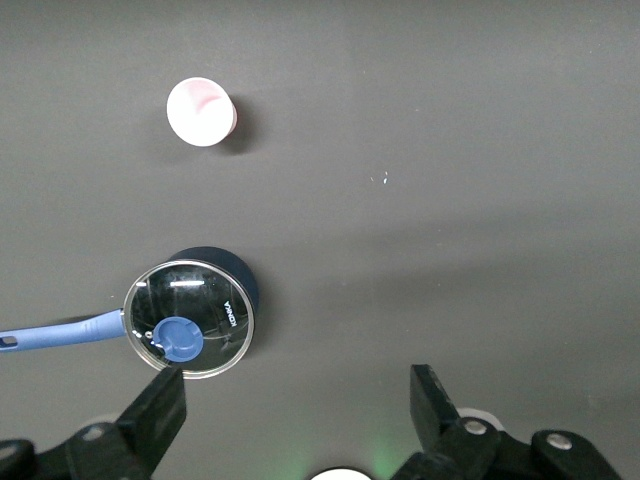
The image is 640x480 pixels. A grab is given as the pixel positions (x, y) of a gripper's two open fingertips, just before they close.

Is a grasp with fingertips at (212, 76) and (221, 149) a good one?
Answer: Yes

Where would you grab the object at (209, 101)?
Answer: [[202, 150], [216, 77]]

